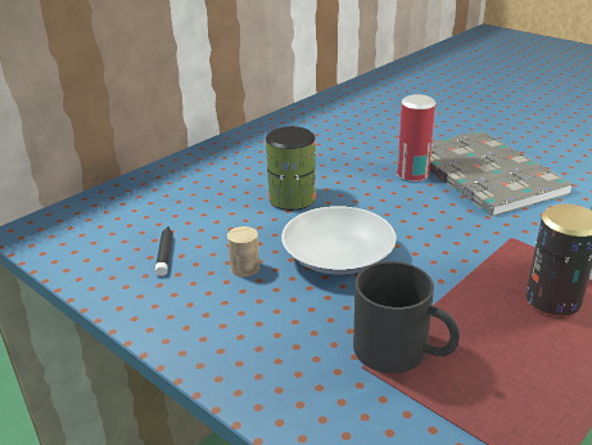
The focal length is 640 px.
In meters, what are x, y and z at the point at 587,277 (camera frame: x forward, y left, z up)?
(0.725, -0.336, -0.063)

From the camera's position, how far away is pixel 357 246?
0.89 meters

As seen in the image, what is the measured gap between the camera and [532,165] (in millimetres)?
1051

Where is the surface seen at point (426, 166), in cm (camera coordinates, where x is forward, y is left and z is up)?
(103.5, -21.3, 9.1)

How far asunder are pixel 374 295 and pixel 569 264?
221mm

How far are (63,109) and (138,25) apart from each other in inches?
6.99

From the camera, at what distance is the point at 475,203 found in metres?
0.98

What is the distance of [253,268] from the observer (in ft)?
2.75

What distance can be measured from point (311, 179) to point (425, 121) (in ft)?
0.66

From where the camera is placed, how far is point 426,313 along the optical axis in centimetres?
65.5

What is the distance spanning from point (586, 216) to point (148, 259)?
0.56 m

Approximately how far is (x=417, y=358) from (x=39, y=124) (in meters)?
0.64

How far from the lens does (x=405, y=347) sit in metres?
0.67

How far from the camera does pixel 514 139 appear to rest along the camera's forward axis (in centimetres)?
117.8

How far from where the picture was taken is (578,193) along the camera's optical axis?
100.2 cm

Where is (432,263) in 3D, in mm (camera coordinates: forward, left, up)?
(854, -183, -54)

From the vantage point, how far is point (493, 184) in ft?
3.28
